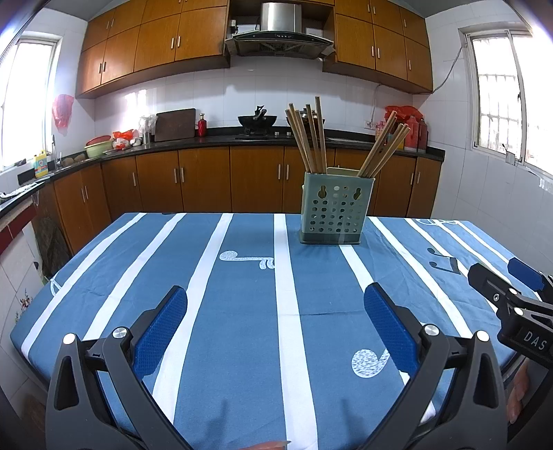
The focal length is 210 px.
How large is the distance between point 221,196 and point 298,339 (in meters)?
1.417

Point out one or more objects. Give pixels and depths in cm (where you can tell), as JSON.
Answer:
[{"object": "green holder", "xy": [337, 211], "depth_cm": 39.7}, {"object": "striped table", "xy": [242, 312], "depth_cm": 26.0}, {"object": "chopsticks", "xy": [314, 139]}]

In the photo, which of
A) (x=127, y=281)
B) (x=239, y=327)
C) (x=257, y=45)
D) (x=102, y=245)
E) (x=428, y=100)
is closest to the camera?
(x=239, y=327)

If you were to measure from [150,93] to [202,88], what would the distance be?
0.569m

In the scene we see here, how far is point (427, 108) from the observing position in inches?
62.69

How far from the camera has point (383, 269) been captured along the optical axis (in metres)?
0.347

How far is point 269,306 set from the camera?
272mm

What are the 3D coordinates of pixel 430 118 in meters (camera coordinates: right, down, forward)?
(1.611, -1.100, 1.582)

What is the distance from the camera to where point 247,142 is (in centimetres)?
138.6

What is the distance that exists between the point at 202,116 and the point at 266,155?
33.09 inches

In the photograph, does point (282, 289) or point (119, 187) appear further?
point (119, 187)

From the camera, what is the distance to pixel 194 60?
1.253m

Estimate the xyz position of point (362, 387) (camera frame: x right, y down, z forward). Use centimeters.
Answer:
(8.9, 16.7, 15.8)

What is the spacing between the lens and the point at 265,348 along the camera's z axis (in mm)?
210

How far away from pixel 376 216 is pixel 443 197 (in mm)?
774

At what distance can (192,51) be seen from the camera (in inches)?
46.28

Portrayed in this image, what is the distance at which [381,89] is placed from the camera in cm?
174.1

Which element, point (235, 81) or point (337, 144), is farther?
point (235, 81)
